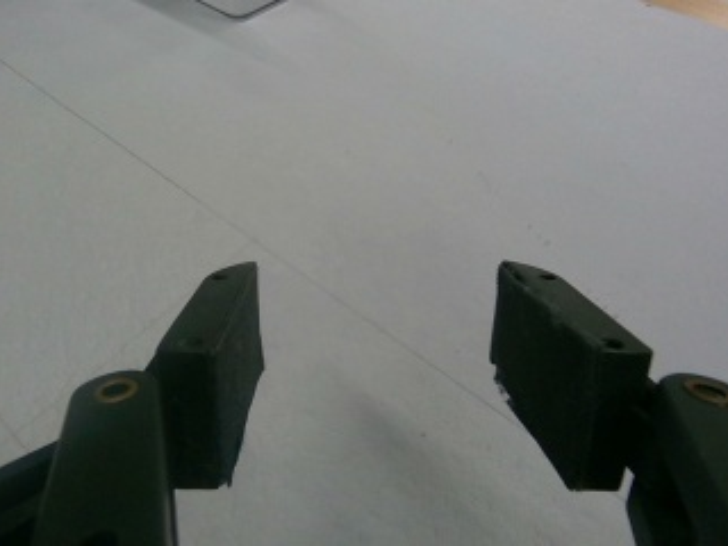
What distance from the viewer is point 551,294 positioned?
0.086m

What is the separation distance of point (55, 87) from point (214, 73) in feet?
0.239

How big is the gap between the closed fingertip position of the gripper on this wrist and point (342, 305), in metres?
0.053

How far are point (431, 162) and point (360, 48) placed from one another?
9.1 cm

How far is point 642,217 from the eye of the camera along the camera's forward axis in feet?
0.667

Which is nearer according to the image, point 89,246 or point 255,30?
point 89,246

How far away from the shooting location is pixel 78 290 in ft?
0.516

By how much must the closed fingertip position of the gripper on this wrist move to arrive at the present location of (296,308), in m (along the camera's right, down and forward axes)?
(-0.024, 0.005, 0.049)

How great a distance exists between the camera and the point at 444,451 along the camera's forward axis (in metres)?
0.140

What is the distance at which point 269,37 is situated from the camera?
0.850 ft

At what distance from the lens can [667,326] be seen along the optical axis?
0.568ft

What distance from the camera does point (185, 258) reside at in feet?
0.556

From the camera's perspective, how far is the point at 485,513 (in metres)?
0.131

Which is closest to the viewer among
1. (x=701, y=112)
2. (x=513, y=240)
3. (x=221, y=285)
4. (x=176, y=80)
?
(x=221, y=285)

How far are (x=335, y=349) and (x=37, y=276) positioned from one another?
0.338 feet

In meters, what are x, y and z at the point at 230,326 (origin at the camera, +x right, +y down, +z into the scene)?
(-0.021, 0.008, 0.077)

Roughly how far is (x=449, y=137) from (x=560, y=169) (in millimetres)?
49

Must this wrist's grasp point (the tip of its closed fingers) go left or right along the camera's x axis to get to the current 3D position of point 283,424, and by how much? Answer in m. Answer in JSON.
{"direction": "left", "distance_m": 0.025}

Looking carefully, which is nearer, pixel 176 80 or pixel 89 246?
pixel 89 246

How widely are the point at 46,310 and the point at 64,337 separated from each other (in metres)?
0.013

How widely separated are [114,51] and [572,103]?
0.228 meters

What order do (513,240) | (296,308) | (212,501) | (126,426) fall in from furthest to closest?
1. (513,240)
2. (296,308)
3. (212,501)
4. (126,426)

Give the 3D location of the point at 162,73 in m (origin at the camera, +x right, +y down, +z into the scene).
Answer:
(-0.097, -0.096, 0.232)

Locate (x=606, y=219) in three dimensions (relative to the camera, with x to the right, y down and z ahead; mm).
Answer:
(95, -21, 201)

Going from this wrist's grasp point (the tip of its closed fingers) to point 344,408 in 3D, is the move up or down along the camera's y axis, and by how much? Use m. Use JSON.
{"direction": "down", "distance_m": 0.033}

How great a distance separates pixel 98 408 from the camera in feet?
0.204

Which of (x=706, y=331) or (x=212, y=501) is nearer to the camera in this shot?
(x=212, y=501)
